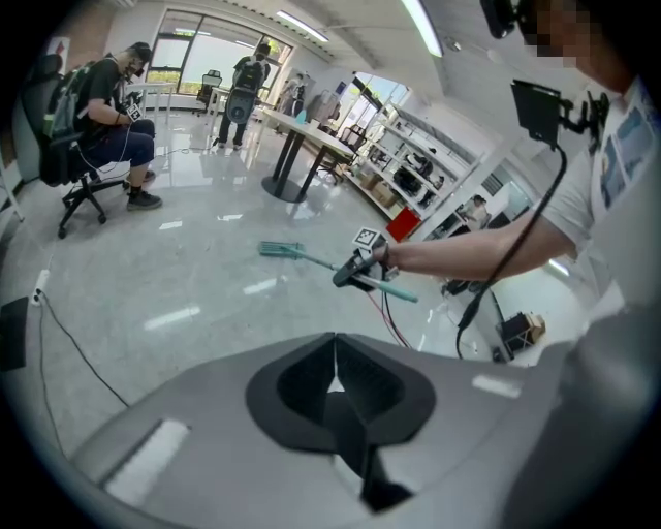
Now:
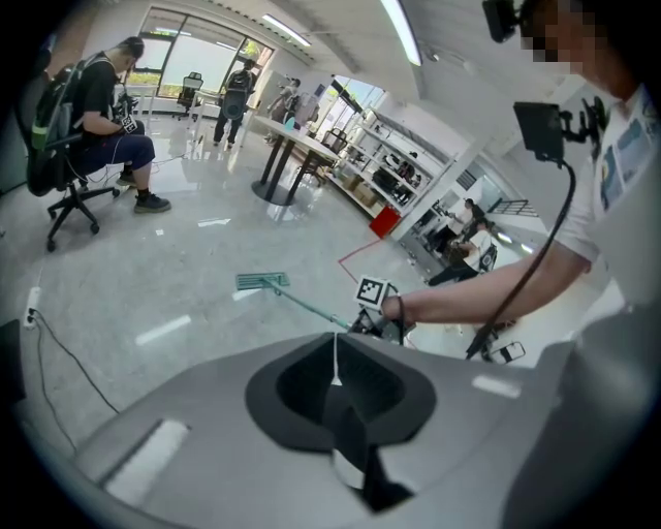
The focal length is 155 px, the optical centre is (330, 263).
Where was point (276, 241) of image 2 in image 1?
[279, 239]
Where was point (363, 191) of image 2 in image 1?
[381, 191]
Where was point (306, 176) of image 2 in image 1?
[322, 173]
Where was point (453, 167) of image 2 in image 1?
[479, 170]
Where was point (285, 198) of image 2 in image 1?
[296, 195]
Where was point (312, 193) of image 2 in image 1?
[328, 192]
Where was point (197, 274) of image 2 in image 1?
[192, 269]
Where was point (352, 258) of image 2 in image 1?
hidden
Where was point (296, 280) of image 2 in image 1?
[296, 283]
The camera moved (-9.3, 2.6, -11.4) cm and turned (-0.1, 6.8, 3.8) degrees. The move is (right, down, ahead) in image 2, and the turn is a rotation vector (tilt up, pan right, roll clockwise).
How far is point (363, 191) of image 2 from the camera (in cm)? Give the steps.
Same point in image 1: (381, 191)
Lens distortion: small
With the camera's turn undone = (381, 191) rotated by (0.1, -6.8, -3.8) degrees = (357, 190)
Disparity in x = 357 − 363 = -6 px, too small to triangulate
Depth by eye ≈ 255.9 cm
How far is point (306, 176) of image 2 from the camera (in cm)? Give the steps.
Same point in image 1: (322, 173)
Lens distortion: too large to triangulate
Depth by eye ≈ 257.8 cm
